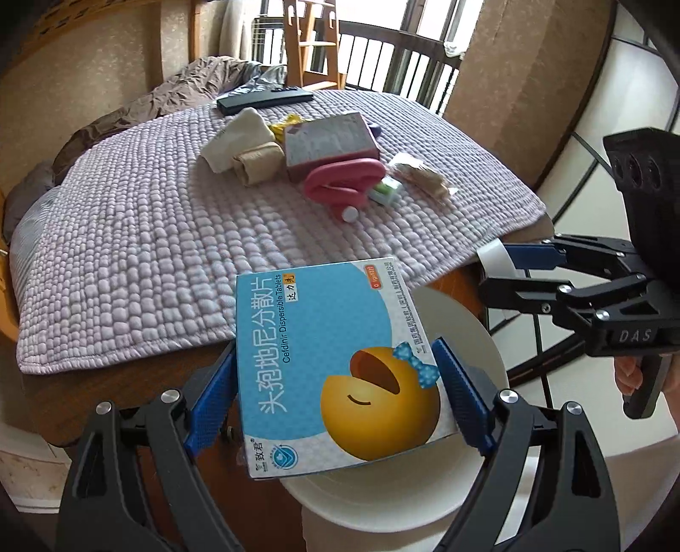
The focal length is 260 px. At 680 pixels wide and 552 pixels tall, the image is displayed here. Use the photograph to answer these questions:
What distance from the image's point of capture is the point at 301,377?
0.09 meters

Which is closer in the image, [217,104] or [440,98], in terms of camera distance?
[217,104]

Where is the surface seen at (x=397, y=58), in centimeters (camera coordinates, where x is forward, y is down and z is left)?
(145.3, -168.0, -45.5)

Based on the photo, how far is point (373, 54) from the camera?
154.3 cm

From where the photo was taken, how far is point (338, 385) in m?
0.09

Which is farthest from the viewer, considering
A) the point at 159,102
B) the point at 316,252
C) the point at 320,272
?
the point at 159,102

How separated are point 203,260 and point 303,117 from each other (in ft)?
0.92

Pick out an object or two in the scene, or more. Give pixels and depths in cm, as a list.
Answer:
- white trash bin (476,336): 28.3 cm
- blue tablet box (327,370): 9.3 cm

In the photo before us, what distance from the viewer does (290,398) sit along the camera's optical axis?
0.280 feet

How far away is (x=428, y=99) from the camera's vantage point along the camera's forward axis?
4.609ft

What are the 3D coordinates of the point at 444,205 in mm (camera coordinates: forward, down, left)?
(258, -77, -115)

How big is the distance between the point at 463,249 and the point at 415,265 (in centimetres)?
6.4

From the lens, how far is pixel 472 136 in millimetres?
1003

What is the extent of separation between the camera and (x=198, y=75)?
1277 mm

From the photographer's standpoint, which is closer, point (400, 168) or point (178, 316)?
point (178, 316)

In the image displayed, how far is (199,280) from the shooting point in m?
0.17

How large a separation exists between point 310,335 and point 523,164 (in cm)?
122.8

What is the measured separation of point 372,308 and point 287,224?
12.6cm
